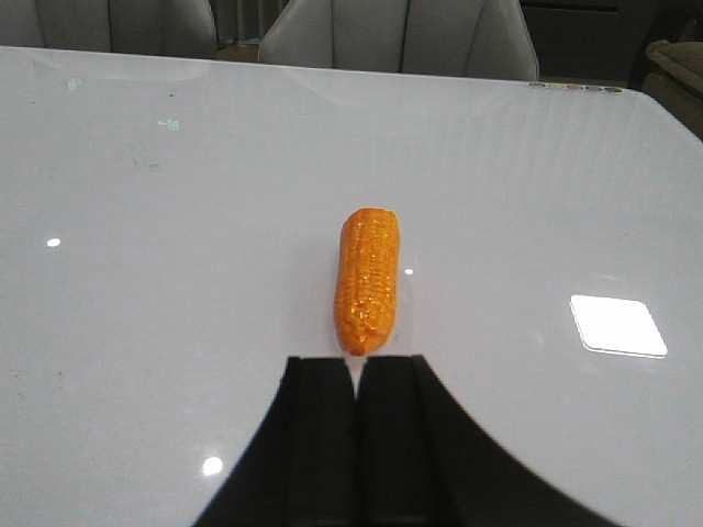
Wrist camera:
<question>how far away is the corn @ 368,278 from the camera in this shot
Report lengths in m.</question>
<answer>0.337 meters</answer>
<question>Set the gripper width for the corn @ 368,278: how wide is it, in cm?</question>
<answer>3.8 centimeters</answer>
